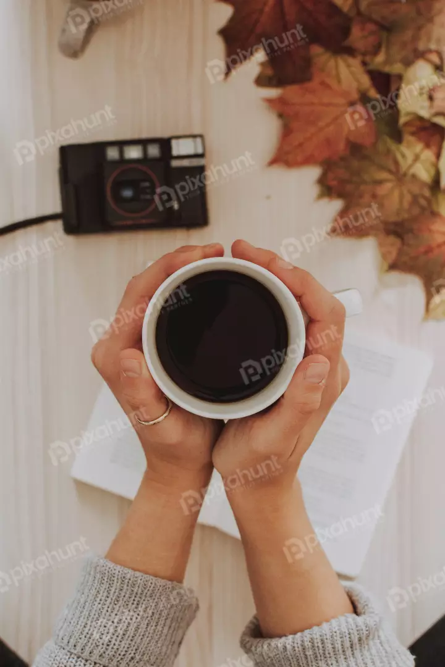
Length of the vintage film camera (longest side)? Reply in plain English.

It measures roughly 108 mm.

teleop here, will the white ceramic cup fit between the pads at 190 mm open? Reply YES or NO.

YES

Any idea how far the white ceramic cup at (250, 367) is from the vintage film camera at (133, 184)? Reply in plain English.

About 191 mm, straight-line.

What is the depth value of the white ceramic cup? Reply in plain English.

The white ceramic cup sits about 554 mm away.

What's the distance to the vintage film camera from the camera position? Reply in plain English.

The vintage film camera sits about 661 mm away.

